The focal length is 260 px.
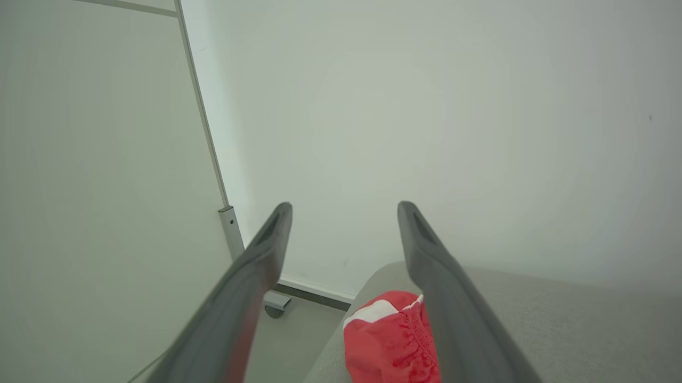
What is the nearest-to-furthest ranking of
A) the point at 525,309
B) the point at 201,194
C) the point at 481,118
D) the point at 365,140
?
the point at 525,309 < the point at 481,118 < the point at 365,140 < the point at 201,194

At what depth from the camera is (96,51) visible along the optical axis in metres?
0.51

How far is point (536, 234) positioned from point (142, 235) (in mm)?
910

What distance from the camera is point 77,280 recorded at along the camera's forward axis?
52.3cm

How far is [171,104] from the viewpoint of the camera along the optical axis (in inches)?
26.11

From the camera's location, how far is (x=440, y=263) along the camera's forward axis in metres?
0.08

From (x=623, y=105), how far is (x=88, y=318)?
1127 millimetres

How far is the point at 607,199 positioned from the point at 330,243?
0.62m

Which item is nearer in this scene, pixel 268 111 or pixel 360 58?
pixel 360 58

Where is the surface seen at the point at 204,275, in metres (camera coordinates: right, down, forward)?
(-0.440, 0.230, 0.811)

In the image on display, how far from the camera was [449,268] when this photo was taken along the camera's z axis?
75 mm

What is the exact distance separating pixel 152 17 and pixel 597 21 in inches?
35.64

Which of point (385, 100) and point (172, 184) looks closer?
point (385, 100)

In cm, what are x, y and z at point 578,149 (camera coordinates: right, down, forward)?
(42.4, -9.8, 45.0)

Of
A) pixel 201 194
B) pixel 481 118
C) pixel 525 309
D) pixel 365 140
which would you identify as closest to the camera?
pixel 525 309

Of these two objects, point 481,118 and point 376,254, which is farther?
point 376,254

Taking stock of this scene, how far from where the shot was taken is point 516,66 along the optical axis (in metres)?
0.45

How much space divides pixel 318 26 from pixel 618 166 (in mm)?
655

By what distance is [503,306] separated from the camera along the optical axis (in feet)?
1.25

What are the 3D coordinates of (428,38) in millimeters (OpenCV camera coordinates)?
(167, -325, 499)

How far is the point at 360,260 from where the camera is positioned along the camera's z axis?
73.7 centimetres

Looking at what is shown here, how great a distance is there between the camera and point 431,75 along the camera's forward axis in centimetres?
51.7

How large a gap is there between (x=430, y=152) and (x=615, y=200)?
0.34 meters
